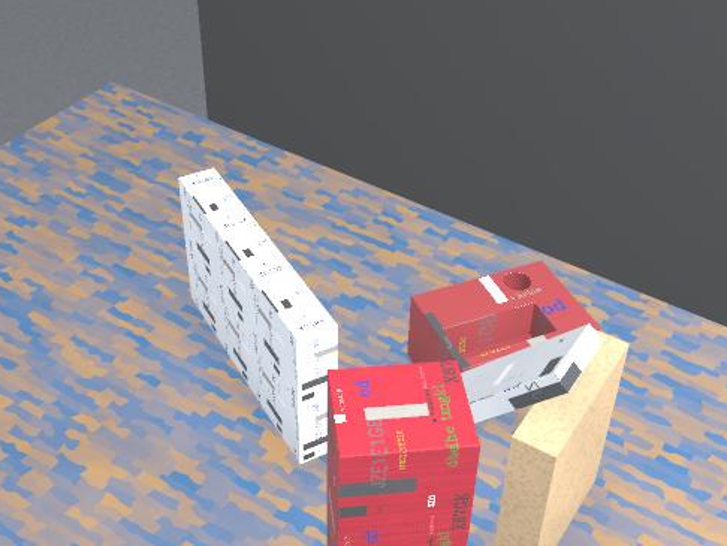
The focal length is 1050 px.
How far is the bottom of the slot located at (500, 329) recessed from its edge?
4 centimeters
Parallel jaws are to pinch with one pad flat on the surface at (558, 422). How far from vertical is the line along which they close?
0°
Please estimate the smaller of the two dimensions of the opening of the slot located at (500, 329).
4 centimeters
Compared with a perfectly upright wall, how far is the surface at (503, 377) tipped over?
42°
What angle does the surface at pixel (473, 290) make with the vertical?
90°
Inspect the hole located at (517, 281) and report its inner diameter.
3 centimeters
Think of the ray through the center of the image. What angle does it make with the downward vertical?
50°
